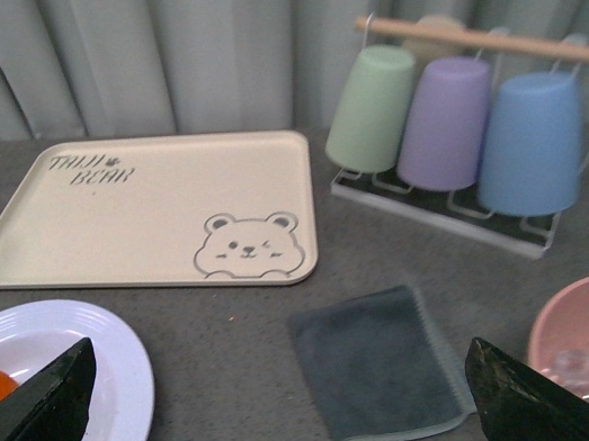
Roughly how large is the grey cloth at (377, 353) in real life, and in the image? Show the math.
Actual size ≈ 12.4 cm
Edges: (361, 297), (403, 440)
Apparent size = √((403 - 361)² + (440 - 297)²) = 149 px
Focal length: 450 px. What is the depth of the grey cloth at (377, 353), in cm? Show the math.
Distance = focal length · actual size / apparent size = 450 · 12.4 / 149 = 37.4 cm
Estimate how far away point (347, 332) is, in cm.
38.7
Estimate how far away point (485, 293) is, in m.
0.415
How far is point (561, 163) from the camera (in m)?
0.371
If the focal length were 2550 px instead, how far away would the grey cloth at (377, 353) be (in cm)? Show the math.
Distance = focal length · actual size / apparent size = 2550 · 12.4 / 149 = 212.2 cm
